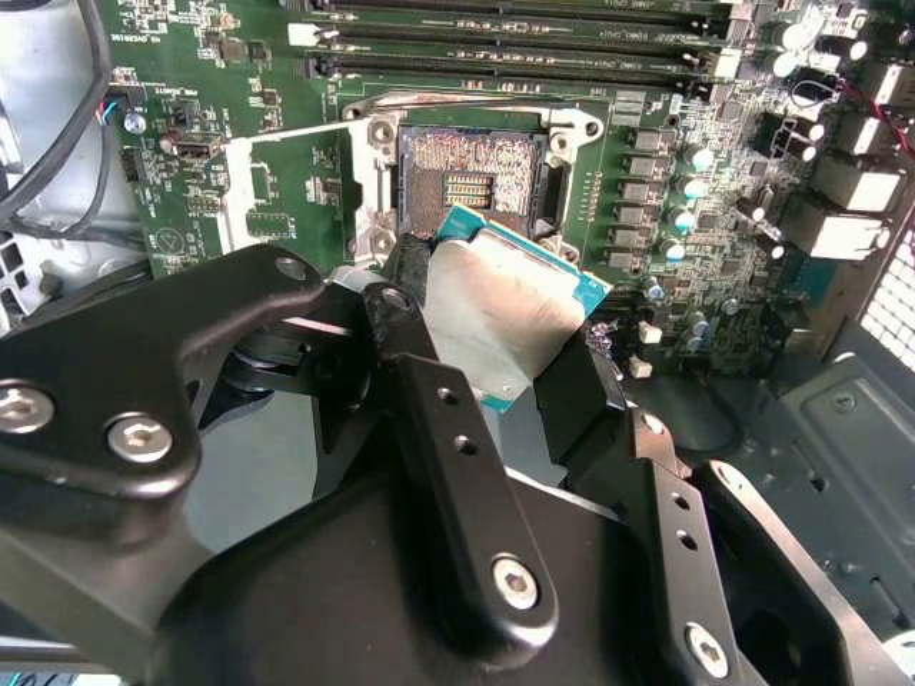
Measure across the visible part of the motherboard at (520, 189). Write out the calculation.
True size ≈ 30.5 cm
Edge pixels: (135, 189), (901, 189)
Size in the image = 901 − 135 = 766 px
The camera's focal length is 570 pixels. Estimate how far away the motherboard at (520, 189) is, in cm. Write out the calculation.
Distance from the camera = focal length × true size / size in the image = 570 × 30.5 / 766 = 22.7 cm
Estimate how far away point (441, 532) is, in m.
0.07
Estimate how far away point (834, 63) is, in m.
0.21
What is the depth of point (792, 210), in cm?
23.7
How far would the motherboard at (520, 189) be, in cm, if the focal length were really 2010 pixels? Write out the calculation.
Distance from the camera = focal length × true size / size in the image = 2010 × 30.5 / 766 = 80.0 cm
